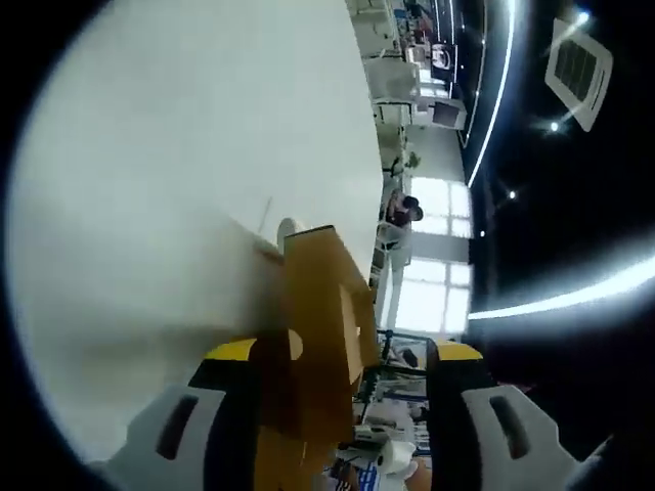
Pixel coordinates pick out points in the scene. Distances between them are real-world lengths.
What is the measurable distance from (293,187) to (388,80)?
77.20 inches

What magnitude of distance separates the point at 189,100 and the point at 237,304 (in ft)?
0.559

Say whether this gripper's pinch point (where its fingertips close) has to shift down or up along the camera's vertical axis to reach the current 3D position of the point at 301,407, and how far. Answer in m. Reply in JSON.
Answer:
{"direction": "down", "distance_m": 0.043}

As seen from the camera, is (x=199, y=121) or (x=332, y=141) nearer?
(x=199, y=121)

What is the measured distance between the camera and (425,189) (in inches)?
196.72

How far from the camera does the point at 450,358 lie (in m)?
0.082

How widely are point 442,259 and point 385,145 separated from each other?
9.204 feet

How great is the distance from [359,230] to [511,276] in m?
3.717

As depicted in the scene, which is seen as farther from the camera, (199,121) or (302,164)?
(302,164)

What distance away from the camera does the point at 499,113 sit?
8.426 ft

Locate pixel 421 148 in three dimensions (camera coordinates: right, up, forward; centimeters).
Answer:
(224.6, 279.0, 523.7)

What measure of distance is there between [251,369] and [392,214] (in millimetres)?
3087

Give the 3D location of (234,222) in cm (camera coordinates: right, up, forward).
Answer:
(-8.7, 2.2, 16.3)

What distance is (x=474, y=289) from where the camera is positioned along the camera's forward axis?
4.209 metres

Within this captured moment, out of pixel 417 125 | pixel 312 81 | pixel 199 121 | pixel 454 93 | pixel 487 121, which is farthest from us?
pixel 417 125

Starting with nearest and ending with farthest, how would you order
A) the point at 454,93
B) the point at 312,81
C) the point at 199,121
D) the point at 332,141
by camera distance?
the point at 199,121 < the point at 312,81 < the point at 332,141 < the point at 454,93

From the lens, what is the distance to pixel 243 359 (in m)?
0.081

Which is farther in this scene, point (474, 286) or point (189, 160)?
point (474, 286)

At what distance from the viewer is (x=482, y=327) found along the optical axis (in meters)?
3.526

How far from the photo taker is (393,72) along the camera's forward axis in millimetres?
1378

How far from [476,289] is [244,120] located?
5.147 meters

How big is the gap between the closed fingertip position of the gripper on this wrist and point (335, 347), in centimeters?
1.0

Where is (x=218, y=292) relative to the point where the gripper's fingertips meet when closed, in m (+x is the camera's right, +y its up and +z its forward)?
(-0.094, 0.017, 0.026)

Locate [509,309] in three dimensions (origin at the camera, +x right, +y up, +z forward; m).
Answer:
(2.390, -0.848, 2.279)

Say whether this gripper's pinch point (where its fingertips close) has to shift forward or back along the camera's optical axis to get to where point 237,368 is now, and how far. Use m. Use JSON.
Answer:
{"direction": "back", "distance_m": 0.051}

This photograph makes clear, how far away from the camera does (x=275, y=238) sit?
226 millimetres

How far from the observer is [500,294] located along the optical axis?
10.223ft
